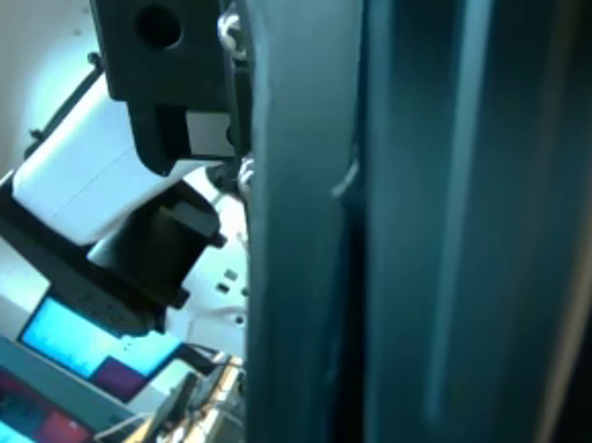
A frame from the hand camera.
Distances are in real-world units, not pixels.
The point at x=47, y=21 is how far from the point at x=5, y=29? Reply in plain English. The distance of the point at x=5, y=29 from the point at x=47, y=21 is about 0.206 m.
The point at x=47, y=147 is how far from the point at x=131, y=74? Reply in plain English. The distance of the point at x=131, y=74 from the point at x=47, y=147 is about 0.245 m.
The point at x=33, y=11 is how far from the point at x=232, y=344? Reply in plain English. The distance of the point at x=232, y=344 from the point at x=33, y=11 is about 2.952 m.
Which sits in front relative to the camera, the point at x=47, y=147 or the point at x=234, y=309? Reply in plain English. Looking at the point at x=47, y=147 and the point at x=234, y=309, the camera sits closer to the point at x=47, y=147.
